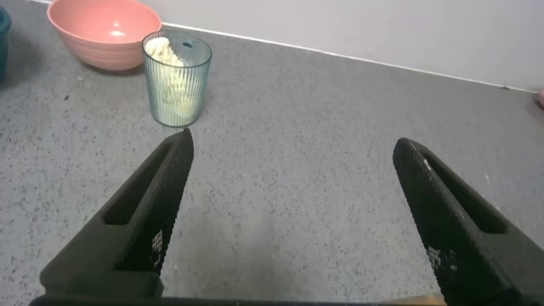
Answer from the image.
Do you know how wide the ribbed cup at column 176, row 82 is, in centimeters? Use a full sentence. The physical width of the ribbed cup at column 176, row 82 comes out to 7.4 centimeters.
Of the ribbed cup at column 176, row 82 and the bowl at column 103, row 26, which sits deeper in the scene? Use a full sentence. Between the ribbed cup at column 176, row 82 and the bowl at column 103, row 26, the one lying at greater depth is the bowl.
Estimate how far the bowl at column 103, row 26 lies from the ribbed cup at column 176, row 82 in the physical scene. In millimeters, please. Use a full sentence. A straight line from the ribbed cup at column 176, row 82 to the bowl at column 103, row 26 would be 245 millimeters long.
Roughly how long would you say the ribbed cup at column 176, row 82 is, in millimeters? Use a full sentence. The longest side of the ribbed cup at column 176, row 82 is approximately 129 millimeters.
